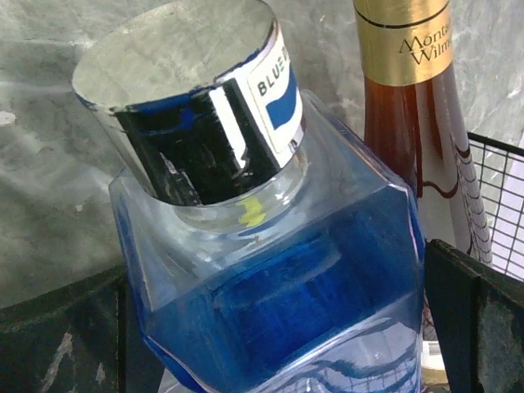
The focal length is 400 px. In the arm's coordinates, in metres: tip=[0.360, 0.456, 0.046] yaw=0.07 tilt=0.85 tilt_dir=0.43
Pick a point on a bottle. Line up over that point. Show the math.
Bottle: at (415, 129)
Going straight down, the gripper lands at: (245, 207)
Gap right in the image: about 0.041 m
Gap up in the image: about 0.038 m
Image right, in the arm's axes = (cos(yaw), sin(yaw)) = (cos(0.07), sin(0.07)) = (0.998, 0.070)
Image up, in the arm's axes = (-sin(yaw), cos(yaw)) = (-0.070, 0.998)
Move = gap right * image right + gap up * image up = 0.041 * (0.998, 0.070) + 0.038 * (-0.070, 0.998) = (0.038, 0.041) m
Target = tip + move = (0.360, 0.456) + (0.038, 0.041) = (0.398, 0.497) m
Distance to move = sqrt(0.038^2 + 0.041^2) = 0.056 m
Lined up already (within 0.02 m)? 0.056 >= 0.02, so no
